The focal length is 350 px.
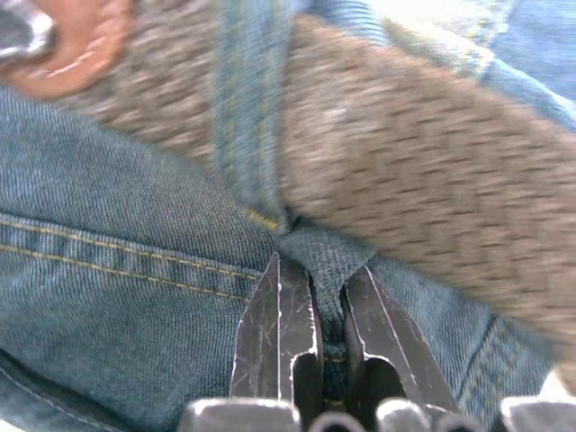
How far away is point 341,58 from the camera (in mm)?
71

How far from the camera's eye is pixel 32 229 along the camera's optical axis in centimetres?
9.8

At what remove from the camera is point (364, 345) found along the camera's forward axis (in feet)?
0.20

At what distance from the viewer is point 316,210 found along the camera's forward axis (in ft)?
0.24

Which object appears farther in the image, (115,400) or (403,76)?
(115,400)

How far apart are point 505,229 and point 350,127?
40 millimetres

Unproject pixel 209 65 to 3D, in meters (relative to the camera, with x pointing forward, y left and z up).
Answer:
(0.069, 0.015, 0.029)

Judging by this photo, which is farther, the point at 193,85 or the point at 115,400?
the point at 115,400

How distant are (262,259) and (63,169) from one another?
0.06 m

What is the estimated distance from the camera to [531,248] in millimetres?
75

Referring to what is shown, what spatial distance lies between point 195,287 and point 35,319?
44 mm

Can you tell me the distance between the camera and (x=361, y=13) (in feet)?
0.25

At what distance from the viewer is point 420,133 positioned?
7.2cm

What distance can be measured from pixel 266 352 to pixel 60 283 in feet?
0.23

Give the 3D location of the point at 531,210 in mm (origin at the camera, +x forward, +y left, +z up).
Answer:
(74, -51, 1)

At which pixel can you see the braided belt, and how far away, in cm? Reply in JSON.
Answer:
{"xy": [423, 172], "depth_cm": 7.3}

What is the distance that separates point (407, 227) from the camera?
0.07 meters
